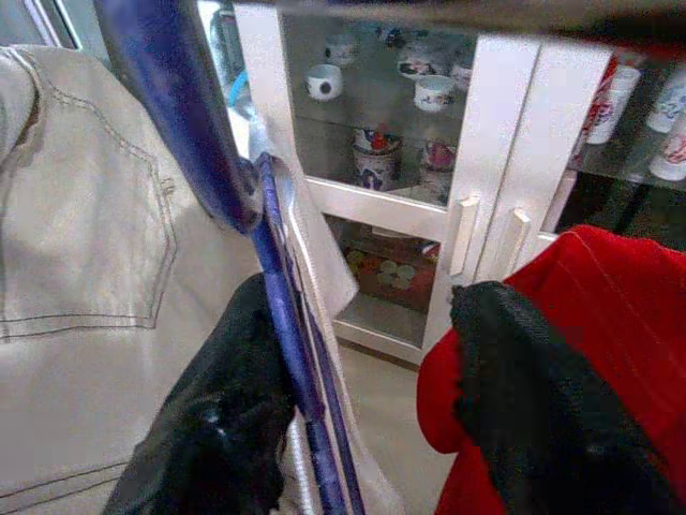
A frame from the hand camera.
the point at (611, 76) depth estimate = 486 millimetres.
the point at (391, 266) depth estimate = 880 millimetres.
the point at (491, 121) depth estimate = 508 millimetres.
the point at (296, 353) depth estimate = 76 millimetres.
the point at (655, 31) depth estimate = 56 millimetres.
